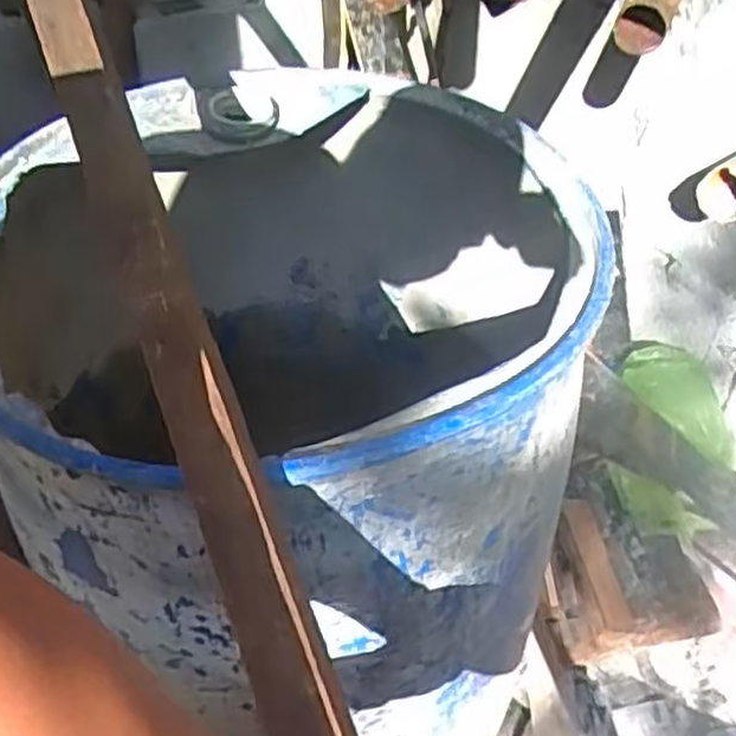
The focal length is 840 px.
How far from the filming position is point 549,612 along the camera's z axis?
1.080 metres

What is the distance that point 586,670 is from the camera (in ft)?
3.562

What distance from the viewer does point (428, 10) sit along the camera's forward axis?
4.231 ft

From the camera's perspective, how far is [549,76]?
119.3cm

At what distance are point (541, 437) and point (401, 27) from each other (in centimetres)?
80.2

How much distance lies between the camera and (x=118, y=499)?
561 mm

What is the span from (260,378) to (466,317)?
34.6 cm

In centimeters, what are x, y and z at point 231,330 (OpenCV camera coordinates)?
(-19.5, -5.4, 118.8)

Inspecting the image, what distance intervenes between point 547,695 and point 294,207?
0.702 metres

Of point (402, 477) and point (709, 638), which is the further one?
point (709, 638)

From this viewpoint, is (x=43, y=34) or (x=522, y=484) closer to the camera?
(x=43, y=34)

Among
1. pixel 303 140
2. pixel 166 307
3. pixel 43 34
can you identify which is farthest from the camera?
pixel 303 140

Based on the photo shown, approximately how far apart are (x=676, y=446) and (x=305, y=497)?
63.8 centimetres

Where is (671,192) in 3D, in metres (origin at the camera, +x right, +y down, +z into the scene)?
(0.389, -0.225, 1.067)

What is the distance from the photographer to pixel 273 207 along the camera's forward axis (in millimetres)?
1028

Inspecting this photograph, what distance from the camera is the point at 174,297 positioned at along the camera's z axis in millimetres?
506

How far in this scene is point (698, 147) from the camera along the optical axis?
1.019 meters

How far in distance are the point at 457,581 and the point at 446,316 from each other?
0.476 m

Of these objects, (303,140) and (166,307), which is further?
(303,140)

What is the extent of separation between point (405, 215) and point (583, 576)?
51.4cm

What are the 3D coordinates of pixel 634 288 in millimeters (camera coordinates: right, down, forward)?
(382, -115, 1200)

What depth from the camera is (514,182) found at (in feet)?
2.824

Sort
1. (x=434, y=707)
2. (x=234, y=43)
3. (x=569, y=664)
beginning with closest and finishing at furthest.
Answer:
(x=434, y=707) < (x=569, y=664) < (x=234, y=43)
